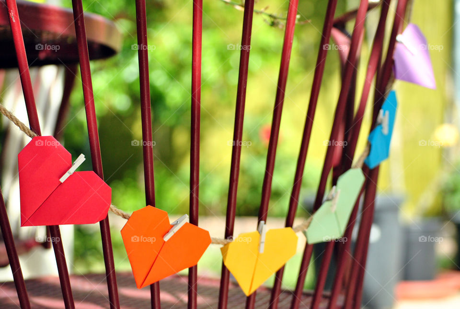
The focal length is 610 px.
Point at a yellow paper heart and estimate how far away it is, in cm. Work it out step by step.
Position in the image: (257, 261)
Edge pixels: (230, 271), (296, 235)
Span in the image = sqrt((296 - 230)^2 + (271 - 235)^2) = 75 px
Physical span: about 8.8 cm
Depth = focal length * physical span / span in the image = 610 * 8.8 / 75 = 71.6 cm
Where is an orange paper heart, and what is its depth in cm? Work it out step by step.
Position in the image: (158, 250)
Edge pixels: (123, 242), (205, 249)
Span in the image = sqrt((205 - 123)^2 + (249 - 242)^2) = 82 px
Physical span: about 9.0 cm
Depth = focal length * physical span / span in the image = 610 * 9.0 / 82 = 67.0 cm
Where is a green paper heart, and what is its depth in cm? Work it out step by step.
Position in the image: (337, 214)
Edge pixels: (314, 243), (360, 169)
Span in the image = sqrt((360 - 314)^2 + (243 - 169)^2) = 87 px
Physical span: about 10.7 cm
Depth = focal length * physical span / span in the image = 610 * 10.7 / 87 = 75.0 cm
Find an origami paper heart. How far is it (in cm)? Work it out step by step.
Position in the image: (54, 193)
Edge pixels: (17, 155), (99, 220)
Span in the image = sqrt((99 - 17)^2 + (220 - 155)^2) = 105 px
Physical span: about 10.8 cm
Depth = focal length * physical span / span in the image = 610 * 10.8 / 105 = 62.7 cm
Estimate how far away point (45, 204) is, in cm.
63.1
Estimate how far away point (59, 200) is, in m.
0.637
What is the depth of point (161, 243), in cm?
66.7
